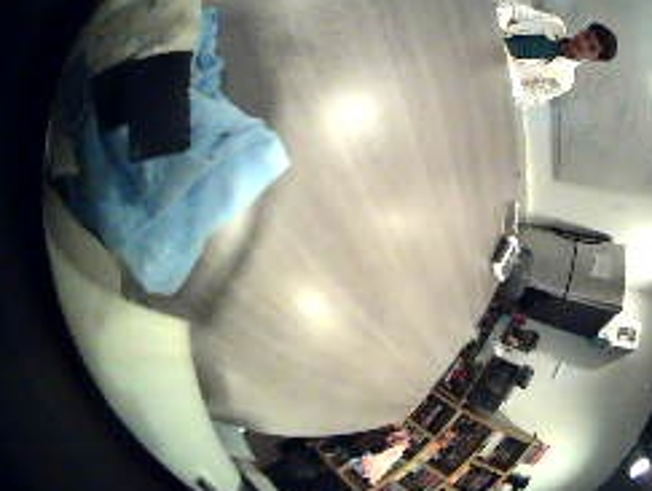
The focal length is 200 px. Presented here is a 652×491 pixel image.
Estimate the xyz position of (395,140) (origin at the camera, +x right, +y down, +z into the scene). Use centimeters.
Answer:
(9.3, -14.9, 25.0)

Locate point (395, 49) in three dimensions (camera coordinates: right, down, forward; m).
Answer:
(0.077, -0.281, 0.192)

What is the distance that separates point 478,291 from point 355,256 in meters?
0.577

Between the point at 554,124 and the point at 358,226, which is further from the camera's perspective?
the point at 554,124

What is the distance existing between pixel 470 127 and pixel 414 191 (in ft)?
0.779

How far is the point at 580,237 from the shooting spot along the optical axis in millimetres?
944

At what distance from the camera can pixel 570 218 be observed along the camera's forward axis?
3.227ft

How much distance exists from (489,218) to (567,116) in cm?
148.7

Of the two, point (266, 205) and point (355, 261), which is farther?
point (355, 261)

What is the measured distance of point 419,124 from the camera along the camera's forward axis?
25.6 centimetres

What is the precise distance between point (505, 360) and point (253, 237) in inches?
93.42

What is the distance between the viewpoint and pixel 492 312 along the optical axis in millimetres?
1808

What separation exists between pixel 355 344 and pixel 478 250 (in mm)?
439

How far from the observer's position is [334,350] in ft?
1.097

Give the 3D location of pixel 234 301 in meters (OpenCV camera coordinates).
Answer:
(-0.108, 0.067, 0.242)

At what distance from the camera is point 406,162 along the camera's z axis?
271 mm

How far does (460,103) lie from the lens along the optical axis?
273 millimetres

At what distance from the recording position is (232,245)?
8.67 inches

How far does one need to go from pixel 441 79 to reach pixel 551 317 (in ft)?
8.250

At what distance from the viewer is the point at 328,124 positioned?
0.688ft
